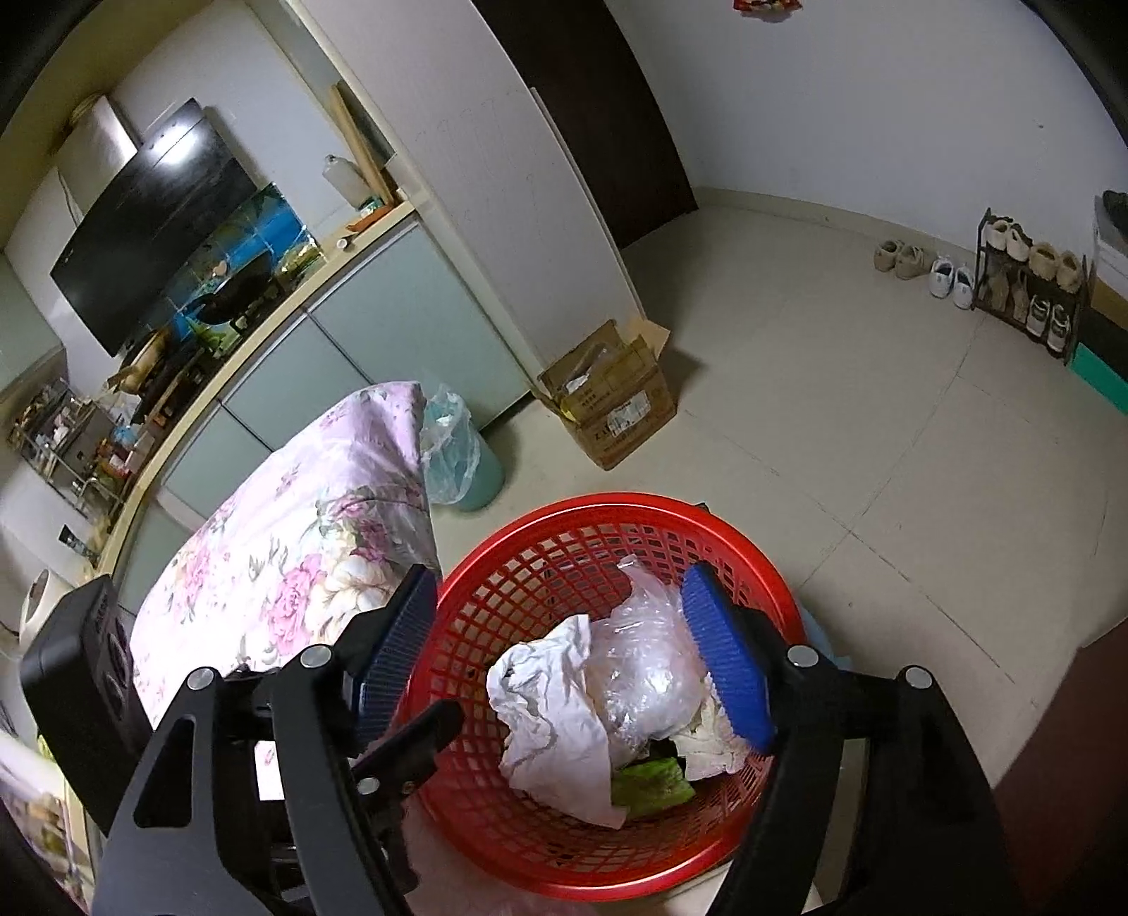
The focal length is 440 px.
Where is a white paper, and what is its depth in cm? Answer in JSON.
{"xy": [558, 758], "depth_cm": 19.4}
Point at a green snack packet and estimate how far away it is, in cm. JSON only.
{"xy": [648, 787], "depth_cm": 19.7}
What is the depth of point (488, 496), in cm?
122.9
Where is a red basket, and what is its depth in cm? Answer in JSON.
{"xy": [546, 567], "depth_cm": 25.6}
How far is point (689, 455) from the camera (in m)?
1.045
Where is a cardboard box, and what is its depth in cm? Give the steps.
Pixel: (608, 392)
Endpoints: (567, 428), (660, 351)
Size in pixels = √((660 − 567)² + (428 − 351)²) = 121 px
Real size ≈ 29.4 cm
Depth = focal length × real size / size in pixels = 440 × 29.4 / 121 = 106.9 cm
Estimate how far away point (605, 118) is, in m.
1.499
